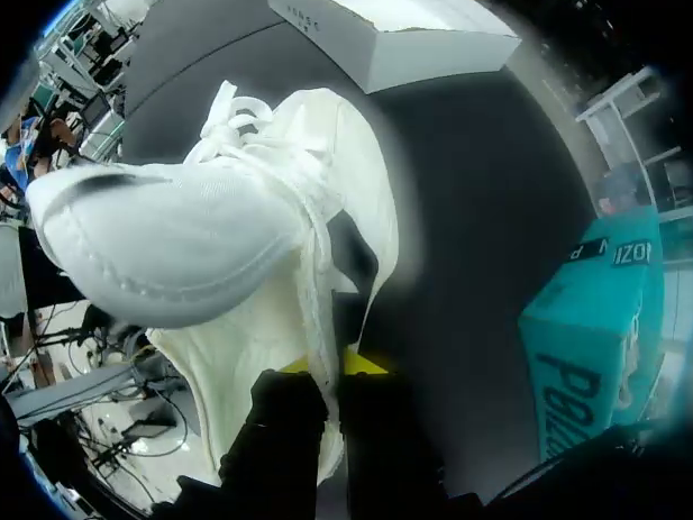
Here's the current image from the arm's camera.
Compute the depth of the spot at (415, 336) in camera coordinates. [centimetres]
Somewhere near 22.5 cm.

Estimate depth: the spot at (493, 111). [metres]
Roughly 0.246 m.

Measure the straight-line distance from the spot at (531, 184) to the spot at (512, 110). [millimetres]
roughly 131 mm

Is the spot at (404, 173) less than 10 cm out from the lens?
No.

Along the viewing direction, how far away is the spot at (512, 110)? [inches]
The depth is 9.8 in.

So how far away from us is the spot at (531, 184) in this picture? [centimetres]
24.1 cm from the camera.

